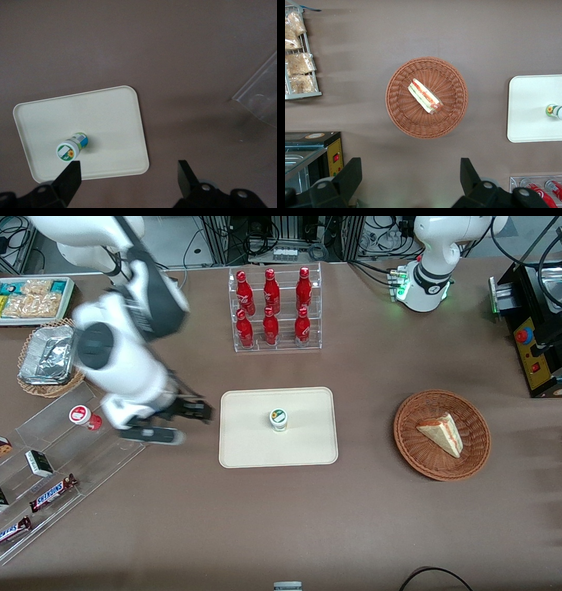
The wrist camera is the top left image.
Teleop here, how wide is the tray near (108, 117) so I can set the jaws (inches)? No need to be exact. Answer: 11
